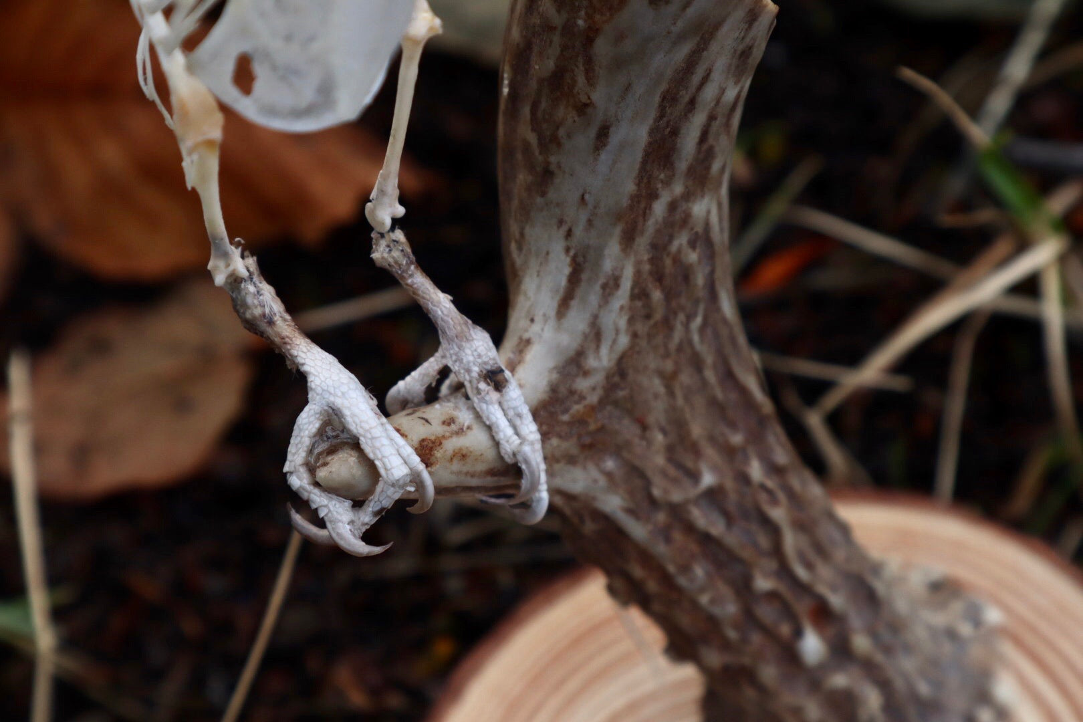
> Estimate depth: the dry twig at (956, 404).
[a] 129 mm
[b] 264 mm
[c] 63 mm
b
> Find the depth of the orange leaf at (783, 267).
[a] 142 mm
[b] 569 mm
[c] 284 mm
c
